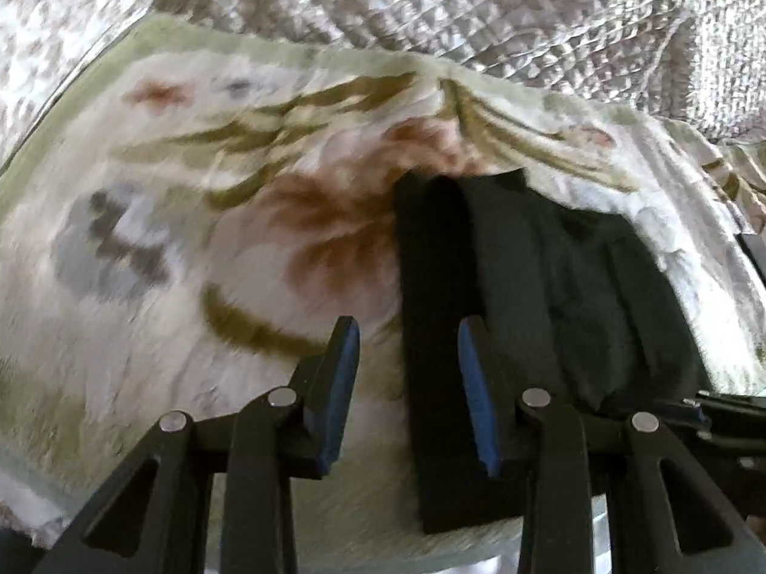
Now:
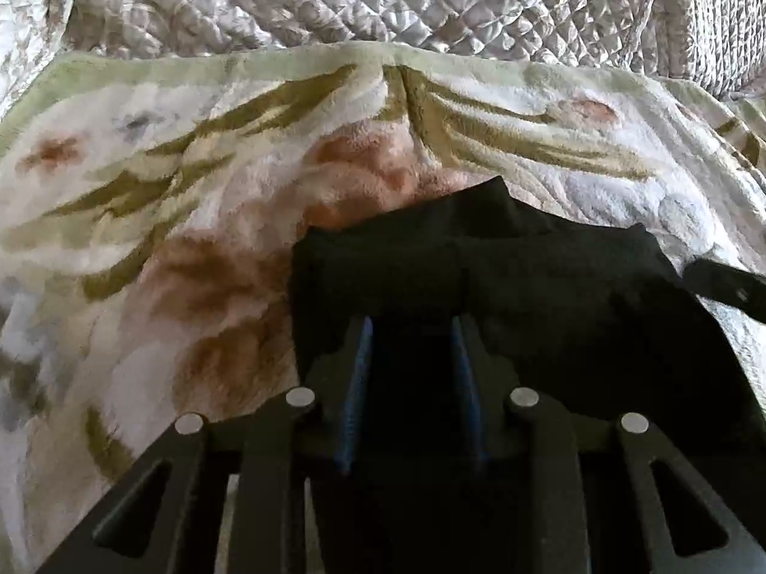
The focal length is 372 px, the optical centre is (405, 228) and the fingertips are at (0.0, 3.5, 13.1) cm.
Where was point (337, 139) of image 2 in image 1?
[408, 126]
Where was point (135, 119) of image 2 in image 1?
[236, 82]
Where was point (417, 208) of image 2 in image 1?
[468, 179]
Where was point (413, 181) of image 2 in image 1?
[462, 164]
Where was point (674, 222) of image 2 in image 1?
[648, 226]
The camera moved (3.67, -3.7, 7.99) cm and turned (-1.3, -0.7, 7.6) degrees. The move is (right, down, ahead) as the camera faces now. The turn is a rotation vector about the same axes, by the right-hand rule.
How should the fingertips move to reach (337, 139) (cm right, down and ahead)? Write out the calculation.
Match in image 1: (408, 126)
Lens distortion: small
Corrected for the turn = (408, 126) rotated by (1.3, 0.7, -7.6) degrees = (398, 117)
Shift in x = 398 - 337 = 61 px
Pixels from centre = 398 - 405 = -7 px
Depth = (focal length * move right - pixels from centre * move ahead) / shift = (372 * 3.67 - (-7) * 7.99) / 61 = (1365.24 - (-55.93)) / 61 = 1421.17 / 61 = 23.3 cm
Right of the camera: about -4.5 cm
Down from the camera: about -5.8 cm
Offset = (right, down, depth) - fingertips = (-4.5, -5.8, 23.3) - (0.0, 3.5, 13.1) = (-4.5, -9.3, 10.2) cm
Between the fingers? no
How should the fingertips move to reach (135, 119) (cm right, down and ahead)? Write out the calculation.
Match in image 1: (236, 82)
Lens distortion: too large to triangulate
Depth by eye: about 22.6 cm
Right of the camera: about -21.2 cm
Down from the camera: about -8.6 cm
Offset = (right, down, depth) - fingertips = (-21.2, -8.6, 22.6) - (0.0, 3.5, 13.1) = (-21.2, -12.1, 9.5) cm
Between the fingers? no
